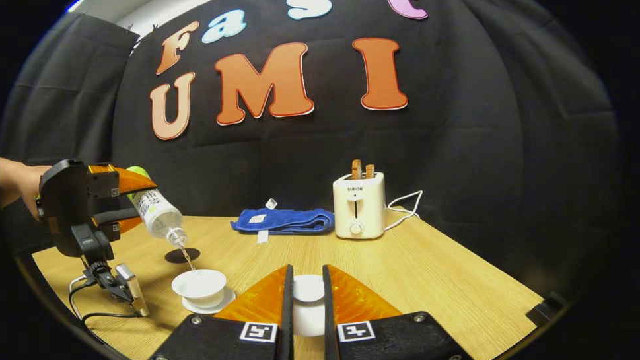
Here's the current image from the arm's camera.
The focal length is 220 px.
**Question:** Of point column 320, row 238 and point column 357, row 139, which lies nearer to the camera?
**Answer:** point column 320, row 238

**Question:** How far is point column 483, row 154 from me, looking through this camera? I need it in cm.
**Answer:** 53.7 cm

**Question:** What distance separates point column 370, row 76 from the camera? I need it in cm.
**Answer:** 57.7 cm

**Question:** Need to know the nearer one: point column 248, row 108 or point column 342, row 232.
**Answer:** point column 342, row 232

